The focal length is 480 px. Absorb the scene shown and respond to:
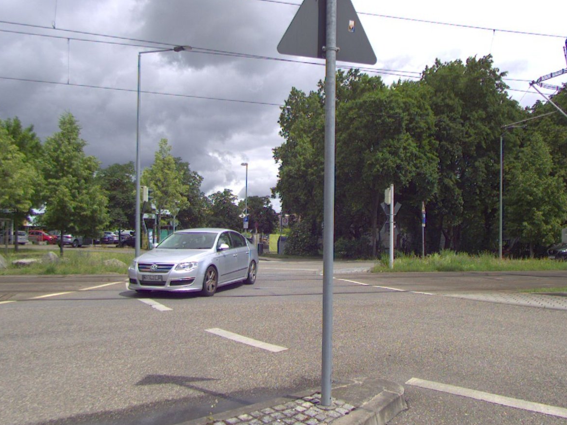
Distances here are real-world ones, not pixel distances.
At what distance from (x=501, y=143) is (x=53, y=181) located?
33.2 metres

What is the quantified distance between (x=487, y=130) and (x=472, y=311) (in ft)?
111

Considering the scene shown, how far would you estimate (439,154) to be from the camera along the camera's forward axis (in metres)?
37.7

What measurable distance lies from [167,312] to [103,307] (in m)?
1.19

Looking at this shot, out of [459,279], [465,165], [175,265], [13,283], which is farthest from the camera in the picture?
[465,165]

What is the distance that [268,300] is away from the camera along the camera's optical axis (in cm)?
915

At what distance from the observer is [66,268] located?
14.9m

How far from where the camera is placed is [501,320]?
7980mm

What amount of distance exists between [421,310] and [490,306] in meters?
1.64

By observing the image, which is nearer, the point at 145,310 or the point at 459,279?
the point at 145,310

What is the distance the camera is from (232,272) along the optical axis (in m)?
11.6

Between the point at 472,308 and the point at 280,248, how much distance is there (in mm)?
33016

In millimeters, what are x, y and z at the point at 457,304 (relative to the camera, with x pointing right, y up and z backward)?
(3349, -1720, -9365)

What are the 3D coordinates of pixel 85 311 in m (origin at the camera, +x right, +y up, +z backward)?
(-3.30, -1.58, -7.82)

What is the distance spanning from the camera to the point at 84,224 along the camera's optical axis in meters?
28.0

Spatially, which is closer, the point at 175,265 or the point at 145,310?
the point at 145,310

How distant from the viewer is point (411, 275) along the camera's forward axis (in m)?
15.2

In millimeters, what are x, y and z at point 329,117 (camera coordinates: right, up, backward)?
(338, 673, -3583)

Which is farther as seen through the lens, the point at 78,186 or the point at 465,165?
the point at 465,165

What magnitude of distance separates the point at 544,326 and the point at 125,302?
6.93 metres

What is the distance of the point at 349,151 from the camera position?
39.0 meters

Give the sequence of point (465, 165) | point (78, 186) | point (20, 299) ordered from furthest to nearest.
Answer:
point (465, 165) → point (78, 186) → point (20, 299)

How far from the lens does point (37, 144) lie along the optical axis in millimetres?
33294
